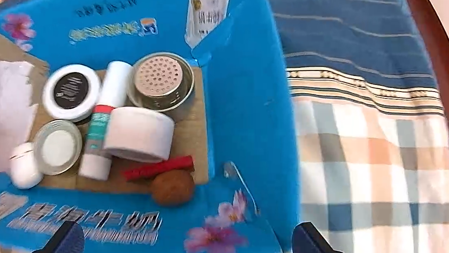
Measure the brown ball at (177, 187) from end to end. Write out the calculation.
True size ≈ 4.1 cm
Opposite edges: (152, 195), (193, 182)
Size in the image = √((193 − 152)² + (195 − 182)²) = 43 px
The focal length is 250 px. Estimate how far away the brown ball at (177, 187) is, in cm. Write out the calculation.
Distance = focal length × true size / size in the image = 250 × 4.1 / 43 = 23.8 cm
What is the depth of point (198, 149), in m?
0.273
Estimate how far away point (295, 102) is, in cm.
24.7
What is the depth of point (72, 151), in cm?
25.5
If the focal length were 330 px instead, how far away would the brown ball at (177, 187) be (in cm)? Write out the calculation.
Distance = focal length × true size / size in the image = 330 × 4.1 / 43 = 31.5 cm
